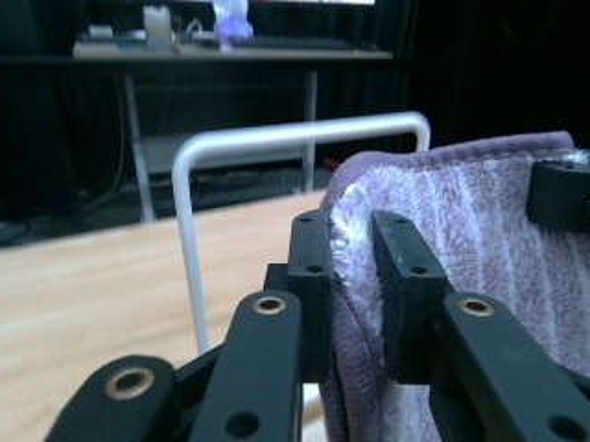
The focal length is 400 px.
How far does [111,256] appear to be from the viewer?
441 millimetres

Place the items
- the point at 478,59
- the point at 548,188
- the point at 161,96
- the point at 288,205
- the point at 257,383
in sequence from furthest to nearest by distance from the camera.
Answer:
1. the point at 161,96
2. the point at 478,59
3. the point at 288,205
4. the point at 548,188
5. the point at 257,383

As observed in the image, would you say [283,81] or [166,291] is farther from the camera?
[283,81]

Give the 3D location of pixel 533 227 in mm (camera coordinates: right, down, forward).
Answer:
(84, 2, 137)

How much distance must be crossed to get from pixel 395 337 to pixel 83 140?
203.6cm

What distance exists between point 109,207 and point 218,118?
666 millimetres

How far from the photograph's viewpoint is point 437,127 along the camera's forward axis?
1.473 m

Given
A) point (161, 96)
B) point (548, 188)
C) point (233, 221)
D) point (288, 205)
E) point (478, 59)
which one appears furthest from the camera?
point (161, 96)

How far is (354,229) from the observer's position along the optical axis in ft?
0.326

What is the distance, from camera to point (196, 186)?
2132 millimetres

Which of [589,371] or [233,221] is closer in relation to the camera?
[589,371]

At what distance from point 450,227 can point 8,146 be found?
5.954 ft

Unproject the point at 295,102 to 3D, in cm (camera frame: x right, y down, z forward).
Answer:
(0.7, -62.3, 210.1)

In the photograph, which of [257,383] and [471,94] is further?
[471,94]

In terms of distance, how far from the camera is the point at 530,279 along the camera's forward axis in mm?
135

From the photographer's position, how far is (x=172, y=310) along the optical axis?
0.369 meters

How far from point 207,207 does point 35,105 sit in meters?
0.796

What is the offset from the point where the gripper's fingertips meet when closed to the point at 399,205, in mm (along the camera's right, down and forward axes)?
(17, -12, 3)

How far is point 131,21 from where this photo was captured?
1471mm

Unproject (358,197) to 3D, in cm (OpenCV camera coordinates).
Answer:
(1.7, -0.6, 10.9)

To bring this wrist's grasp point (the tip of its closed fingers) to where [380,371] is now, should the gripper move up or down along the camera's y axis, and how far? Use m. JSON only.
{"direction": "down", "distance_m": 0.024}

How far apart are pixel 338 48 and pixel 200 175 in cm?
109.7

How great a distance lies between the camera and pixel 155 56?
40.59 inches

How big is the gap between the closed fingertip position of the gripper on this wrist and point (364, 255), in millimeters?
18

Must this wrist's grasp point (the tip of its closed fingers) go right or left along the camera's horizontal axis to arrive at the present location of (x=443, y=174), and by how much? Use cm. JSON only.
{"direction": "right", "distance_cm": 3.5}

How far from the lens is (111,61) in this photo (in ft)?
3.131

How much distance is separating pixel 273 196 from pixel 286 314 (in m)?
2.019
